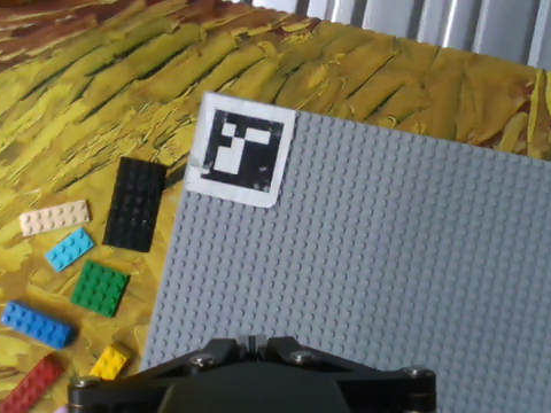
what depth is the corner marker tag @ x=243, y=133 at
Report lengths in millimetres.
Its depth is about 361 millimetres.
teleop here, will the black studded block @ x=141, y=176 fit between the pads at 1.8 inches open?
yes
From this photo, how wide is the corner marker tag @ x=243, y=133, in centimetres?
Around 6.6 centimetres, I'd say.
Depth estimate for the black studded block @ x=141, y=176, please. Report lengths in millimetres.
Approximately 364 millimetres.
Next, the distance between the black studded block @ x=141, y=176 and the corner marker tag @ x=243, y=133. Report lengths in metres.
0.078 metres
